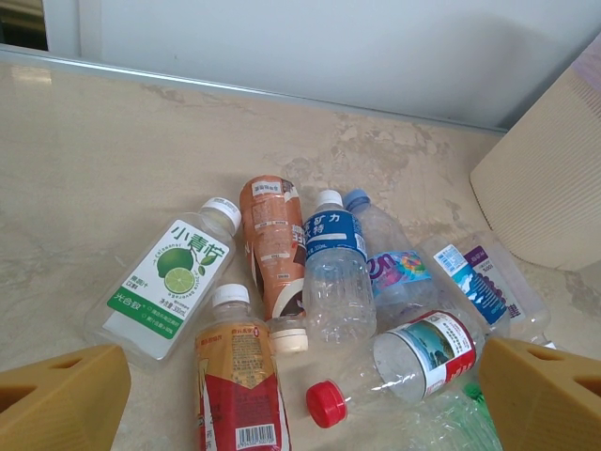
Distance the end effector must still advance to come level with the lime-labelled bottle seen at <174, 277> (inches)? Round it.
approximately 7 inches
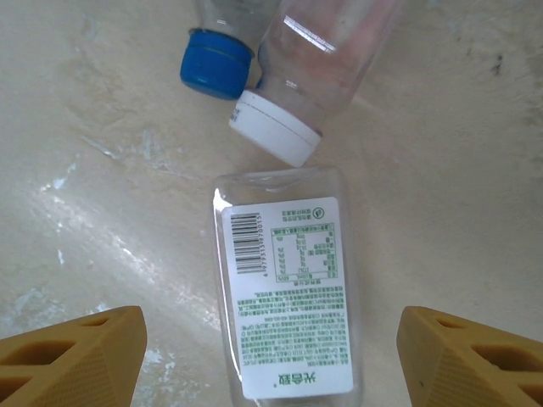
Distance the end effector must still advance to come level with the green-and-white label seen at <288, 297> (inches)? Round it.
approximately 2 inches
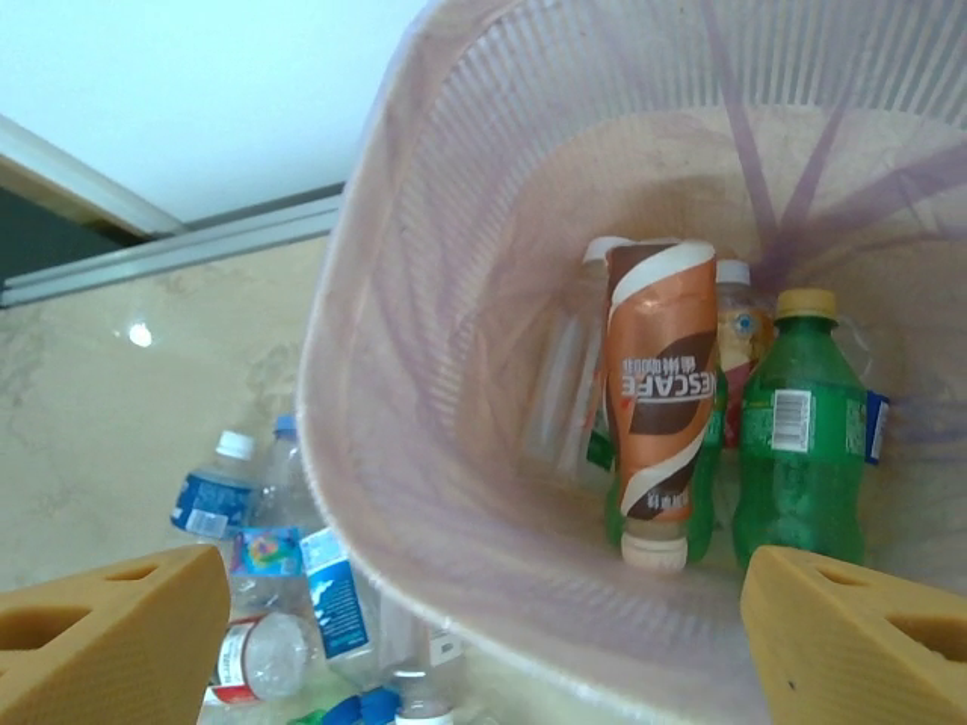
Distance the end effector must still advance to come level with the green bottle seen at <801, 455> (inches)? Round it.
approximately 7 inches
